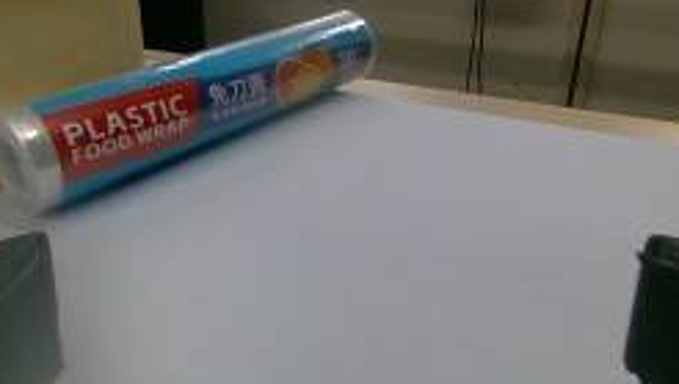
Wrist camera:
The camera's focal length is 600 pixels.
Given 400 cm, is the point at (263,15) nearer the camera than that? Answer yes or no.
yes
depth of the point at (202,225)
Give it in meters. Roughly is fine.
0.31
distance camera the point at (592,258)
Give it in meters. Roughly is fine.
0.28
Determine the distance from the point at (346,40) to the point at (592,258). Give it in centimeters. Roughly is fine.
27
